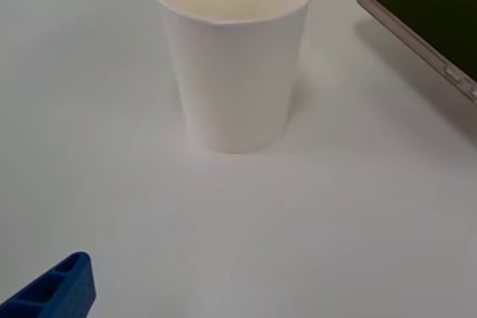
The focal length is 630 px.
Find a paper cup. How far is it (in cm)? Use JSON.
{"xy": [233, 36], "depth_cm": 25.7}
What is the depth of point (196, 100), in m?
0.290
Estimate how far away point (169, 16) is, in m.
0.262
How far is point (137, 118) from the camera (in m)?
0.326
